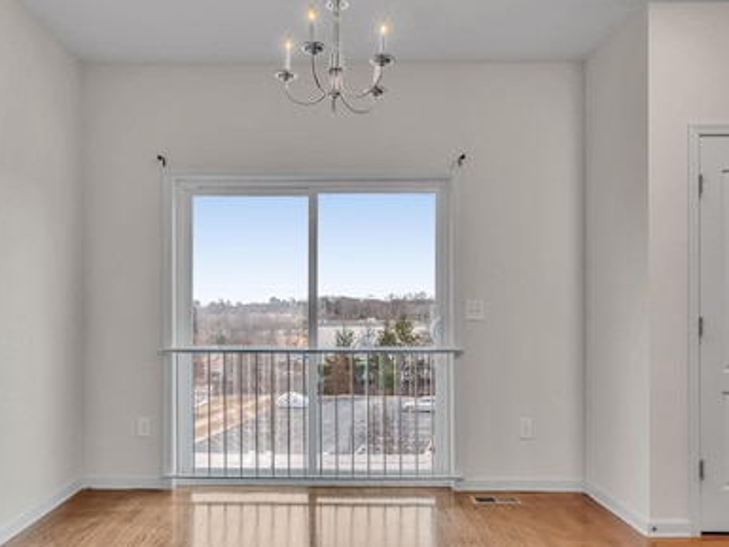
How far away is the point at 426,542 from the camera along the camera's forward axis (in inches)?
128

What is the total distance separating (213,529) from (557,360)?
2338 millimetres

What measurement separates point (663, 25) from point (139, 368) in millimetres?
3543

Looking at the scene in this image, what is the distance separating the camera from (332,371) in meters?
4.37

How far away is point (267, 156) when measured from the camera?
14.2ft

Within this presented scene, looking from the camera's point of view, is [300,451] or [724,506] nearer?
[724,506]

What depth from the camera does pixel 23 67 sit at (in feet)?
11.4

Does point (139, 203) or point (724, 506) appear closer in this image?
point (724, 506)

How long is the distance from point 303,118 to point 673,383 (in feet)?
8.61

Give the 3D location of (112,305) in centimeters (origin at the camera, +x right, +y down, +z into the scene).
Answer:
(-161, 21, 423)

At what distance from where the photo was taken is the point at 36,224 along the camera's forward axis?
11.7 feet

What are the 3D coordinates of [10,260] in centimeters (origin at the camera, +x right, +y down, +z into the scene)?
(-175, -7, 326)

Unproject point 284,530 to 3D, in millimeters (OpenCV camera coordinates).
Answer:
(-408, 1315, 3377)

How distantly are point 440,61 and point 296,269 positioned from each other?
62.9 inches

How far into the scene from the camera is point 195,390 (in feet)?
14.2

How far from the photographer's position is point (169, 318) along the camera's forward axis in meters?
4.24

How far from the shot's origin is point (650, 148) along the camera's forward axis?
11.8 feet

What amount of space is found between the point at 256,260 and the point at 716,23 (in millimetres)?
2867

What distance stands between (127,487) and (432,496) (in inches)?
75.3

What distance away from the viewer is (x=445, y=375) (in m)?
4.38

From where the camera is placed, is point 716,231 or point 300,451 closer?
point 716,231
